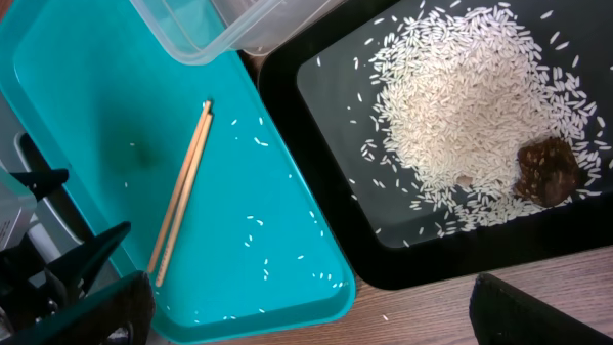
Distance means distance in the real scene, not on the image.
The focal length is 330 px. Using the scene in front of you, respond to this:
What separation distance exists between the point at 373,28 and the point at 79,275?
0.267 metres

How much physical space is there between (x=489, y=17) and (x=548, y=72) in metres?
0.047

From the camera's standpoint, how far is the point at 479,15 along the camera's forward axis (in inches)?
7.65

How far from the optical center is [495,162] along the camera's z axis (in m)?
0.216

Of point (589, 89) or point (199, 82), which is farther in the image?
point (199, 82)

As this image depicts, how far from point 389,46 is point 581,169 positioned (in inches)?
5.58

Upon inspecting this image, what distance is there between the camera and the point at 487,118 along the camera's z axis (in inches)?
8.25

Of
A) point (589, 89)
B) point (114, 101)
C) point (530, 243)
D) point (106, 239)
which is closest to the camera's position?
point (589, 89)

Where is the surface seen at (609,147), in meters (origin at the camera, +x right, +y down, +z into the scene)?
(0.179, -0.014, 0.192)

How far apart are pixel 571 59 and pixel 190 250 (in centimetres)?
36.3

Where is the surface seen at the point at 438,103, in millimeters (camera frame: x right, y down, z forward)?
(88, -46, 219)

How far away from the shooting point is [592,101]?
187 mm

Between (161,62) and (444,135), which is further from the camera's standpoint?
(161,62)

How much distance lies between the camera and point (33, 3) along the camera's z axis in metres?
0.327

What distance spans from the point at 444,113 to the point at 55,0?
0.377m

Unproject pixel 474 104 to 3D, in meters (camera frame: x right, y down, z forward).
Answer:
(0.108, -0.043, 0.210)

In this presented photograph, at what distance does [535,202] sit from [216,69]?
253 millimetres

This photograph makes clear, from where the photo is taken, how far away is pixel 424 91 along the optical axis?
0.722ft

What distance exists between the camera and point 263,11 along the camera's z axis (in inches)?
5.60

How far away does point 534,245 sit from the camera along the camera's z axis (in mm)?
220

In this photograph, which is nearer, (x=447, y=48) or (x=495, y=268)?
(x=447, y=48)

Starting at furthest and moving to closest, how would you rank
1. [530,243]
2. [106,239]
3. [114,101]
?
1. [114,101]
2. [106,239]
3. [530,243]

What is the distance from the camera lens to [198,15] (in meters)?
0.226
